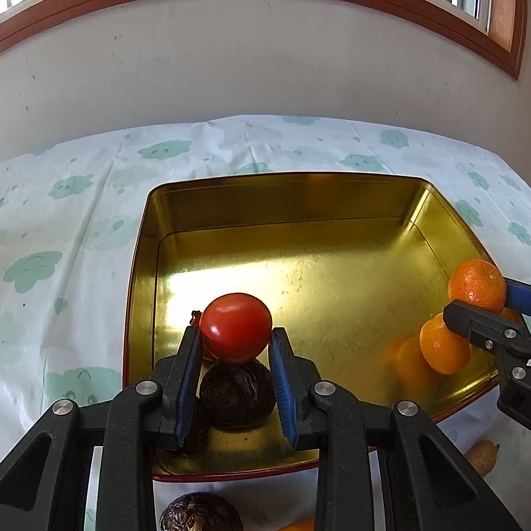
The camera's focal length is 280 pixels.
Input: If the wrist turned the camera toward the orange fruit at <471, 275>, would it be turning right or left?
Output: right
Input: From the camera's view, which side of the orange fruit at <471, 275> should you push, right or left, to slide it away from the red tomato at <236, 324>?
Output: left
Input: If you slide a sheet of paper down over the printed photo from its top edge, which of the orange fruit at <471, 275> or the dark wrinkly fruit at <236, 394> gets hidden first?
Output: the orange fruit
